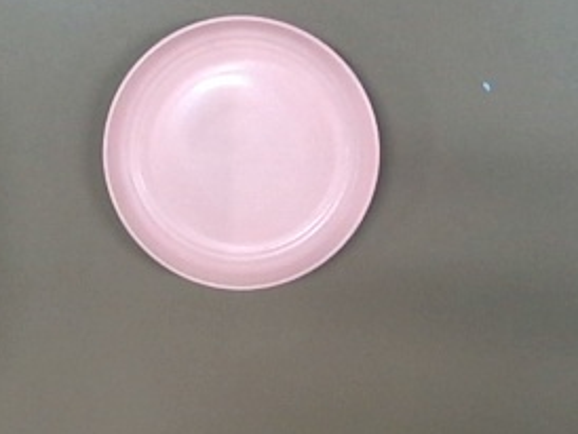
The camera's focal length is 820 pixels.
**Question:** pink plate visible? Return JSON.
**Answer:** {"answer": true}

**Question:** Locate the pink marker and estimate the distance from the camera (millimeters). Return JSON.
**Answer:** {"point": null, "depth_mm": null}

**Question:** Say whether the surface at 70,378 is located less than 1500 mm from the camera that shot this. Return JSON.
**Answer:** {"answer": true}

